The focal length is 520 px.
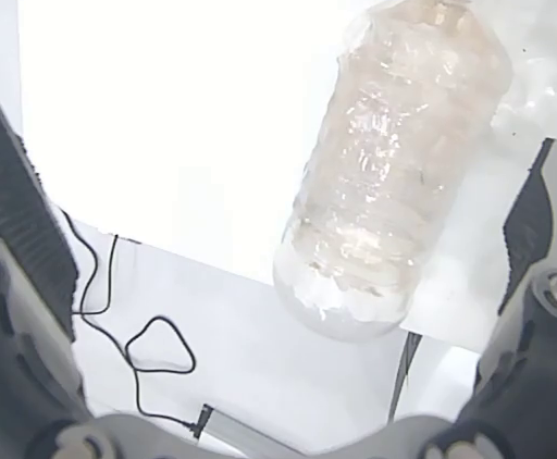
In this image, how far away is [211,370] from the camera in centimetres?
127.1

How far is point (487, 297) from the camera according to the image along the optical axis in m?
0.28

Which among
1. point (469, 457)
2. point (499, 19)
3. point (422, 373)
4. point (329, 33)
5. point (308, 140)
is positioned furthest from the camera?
point (422, 373)

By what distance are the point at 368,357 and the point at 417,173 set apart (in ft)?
3.09

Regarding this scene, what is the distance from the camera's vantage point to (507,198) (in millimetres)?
251

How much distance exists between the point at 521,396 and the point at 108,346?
4.490 ft

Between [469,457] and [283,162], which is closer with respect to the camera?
[469,457]

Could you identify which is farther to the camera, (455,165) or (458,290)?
(458,290)

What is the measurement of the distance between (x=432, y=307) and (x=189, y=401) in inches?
45.46

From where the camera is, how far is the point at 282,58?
24.8cm

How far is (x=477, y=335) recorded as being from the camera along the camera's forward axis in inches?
11.63

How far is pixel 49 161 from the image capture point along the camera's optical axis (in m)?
0.33

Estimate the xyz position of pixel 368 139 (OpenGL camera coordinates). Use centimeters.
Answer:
(4.0, 4.0, -22.9)

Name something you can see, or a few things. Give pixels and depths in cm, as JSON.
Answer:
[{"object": "plastic bottle", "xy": [396, 159], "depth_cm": 23.0}]

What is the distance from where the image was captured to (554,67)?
0.21 metres

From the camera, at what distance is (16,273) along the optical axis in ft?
0.31

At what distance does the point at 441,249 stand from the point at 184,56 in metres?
0.17

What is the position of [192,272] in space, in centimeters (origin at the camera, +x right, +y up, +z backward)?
(-18.3, -8.8, -114.3)
